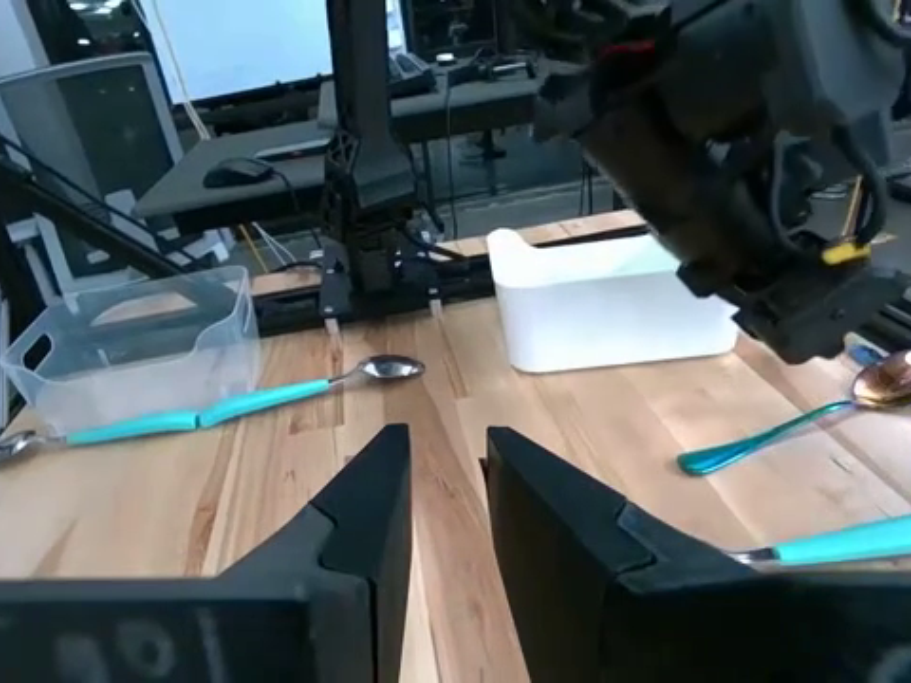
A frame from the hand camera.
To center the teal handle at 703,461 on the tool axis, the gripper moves 17.8 centimeters to the right and 14.8 centimeters down.
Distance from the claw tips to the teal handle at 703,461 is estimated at 32.8 centimeters.
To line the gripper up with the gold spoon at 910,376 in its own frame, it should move 31.9 centimeters to the right and 10.4 centimeters down.
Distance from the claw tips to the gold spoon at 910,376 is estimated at 42.7 centimeters.
